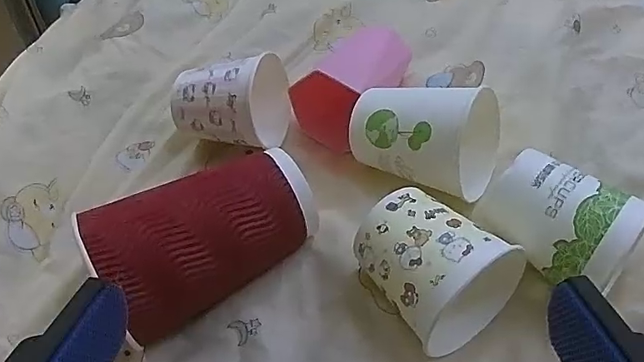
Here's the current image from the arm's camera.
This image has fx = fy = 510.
<question>In terms of depth, which comes first from the camera: the pink cup at pixel <368, 58> or the cartoon-printed cup at pixel <447, 275>?</question>
<answer>the cartoon-printed cup</answer>
<question>Does the cartoon-printed cup at pixel <447, 275> measure less than 90 mm from side to side? Yes or no?</question>
<answer>yes</answer>
<question>Using depth, how far is the pink cup at pixel <368, 58> from the small printed cup at pixel <438, 136>?</question>
<answer>105 mm</answer>
